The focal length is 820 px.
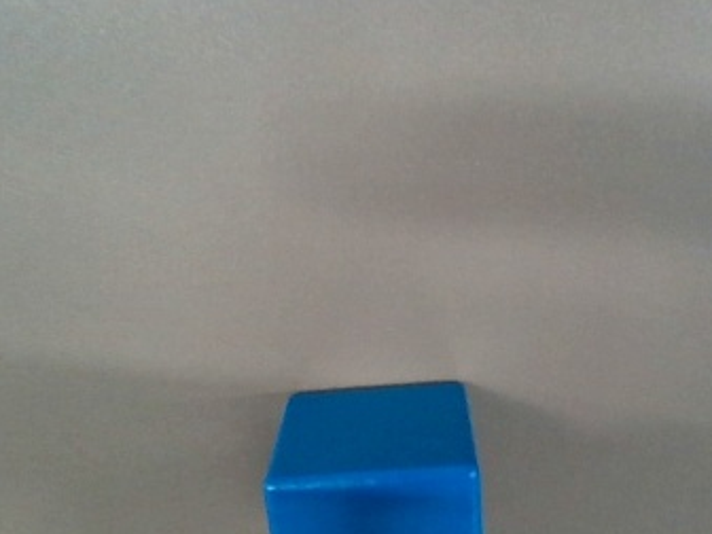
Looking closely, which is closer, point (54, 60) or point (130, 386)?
point (54, 60)

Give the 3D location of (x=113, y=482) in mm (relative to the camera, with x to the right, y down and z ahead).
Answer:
(-69, 62, 238)

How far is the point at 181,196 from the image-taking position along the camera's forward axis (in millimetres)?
214

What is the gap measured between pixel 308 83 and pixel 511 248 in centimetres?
6.6

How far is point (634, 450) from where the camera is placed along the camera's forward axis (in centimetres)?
22.6

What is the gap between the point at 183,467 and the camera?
9.29 inches

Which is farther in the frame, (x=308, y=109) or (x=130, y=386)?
(x=130, y=386)

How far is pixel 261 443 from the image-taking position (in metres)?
0.232

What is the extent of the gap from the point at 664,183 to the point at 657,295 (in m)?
0.030

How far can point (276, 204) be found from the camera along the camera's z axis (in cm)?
21.3

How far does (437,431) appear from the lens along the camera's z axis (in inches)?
7.84

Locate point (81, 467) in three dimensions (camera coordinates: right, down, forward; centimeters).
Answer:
(-7.7, 5.7, 23.8)

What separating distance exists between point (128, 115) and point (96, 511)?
11.4cm

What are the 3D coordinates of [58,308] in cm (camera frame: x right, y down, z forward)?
(-7.8, 1.1, 22.4)

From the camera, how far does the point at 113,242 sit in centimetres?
21.8

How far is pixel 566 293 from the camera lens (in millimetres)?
215

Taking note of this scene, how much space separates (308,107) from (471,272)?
0.059 m

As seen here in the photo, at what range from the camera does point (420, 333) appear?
8.68 inches

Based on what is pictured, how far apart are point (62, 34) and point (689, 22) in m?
0.150

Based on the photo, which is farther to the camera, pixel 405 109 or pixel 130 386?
pixel 130 386

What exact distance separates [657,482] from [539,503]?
0.035m
